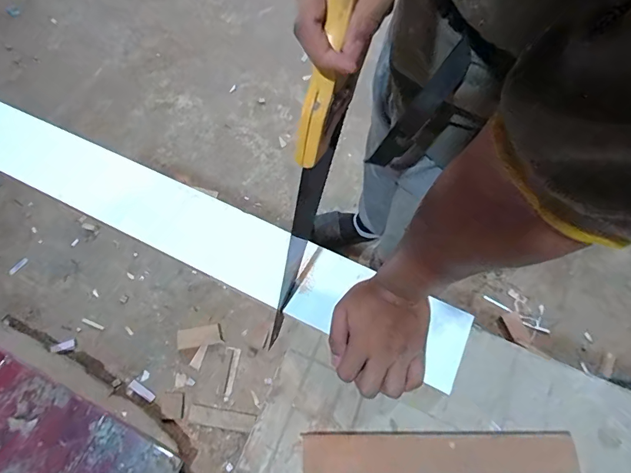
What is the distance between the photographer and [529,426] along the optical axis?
0.465 metres

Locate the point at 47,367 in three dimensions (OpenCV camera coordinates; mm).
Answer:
(-704, 344, 975)

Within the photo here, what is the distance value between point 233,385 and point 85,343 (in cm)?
44.0

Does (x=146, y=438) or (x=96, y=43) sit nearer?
(x=146, y=438)

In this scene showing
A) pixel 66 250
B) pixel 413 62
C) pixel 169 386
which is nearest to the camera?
pixel 413 62

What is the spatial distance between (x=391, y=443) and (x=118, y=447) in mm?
779

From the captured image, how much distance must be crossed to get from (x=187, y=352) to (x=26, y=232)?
0.677m

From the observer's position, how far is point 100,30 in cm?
151.9

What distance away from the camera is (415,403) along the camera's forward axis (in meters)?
0.461

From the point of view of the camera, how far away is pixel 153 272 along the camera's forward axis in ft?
3.934

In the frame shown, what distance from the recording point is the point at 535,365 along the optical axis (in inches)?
19.33

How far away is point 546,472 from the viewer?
1.460 ft

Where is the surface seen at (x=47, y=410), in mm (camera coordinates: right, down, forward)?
(-654, 426, 908)

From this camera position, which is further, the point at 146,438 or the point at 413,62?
the point at 146,438

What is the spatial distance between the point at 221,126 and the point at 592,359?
1382 millimetres

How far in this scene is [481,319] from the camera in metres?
1.304

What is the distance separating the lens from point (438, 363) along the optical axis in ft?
1.515

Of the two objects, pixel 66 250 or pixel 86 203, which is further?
pixel 66 250

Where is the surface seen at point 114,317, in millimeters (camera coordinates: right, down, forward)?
(-599, 240, 1126)

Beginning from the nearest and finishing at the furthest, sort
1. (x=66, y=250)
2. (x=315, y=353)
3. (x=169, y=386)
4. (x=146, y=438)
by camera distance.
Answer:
(x=315, y=353), (x=146, y=438), (x=169, y=386), (x=66, y=250)

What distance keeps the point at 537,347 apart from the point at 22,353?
1.443m

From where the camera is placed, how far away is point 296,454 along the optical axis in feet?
1.388

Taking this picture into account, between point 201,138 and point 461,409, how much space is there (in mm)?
1214
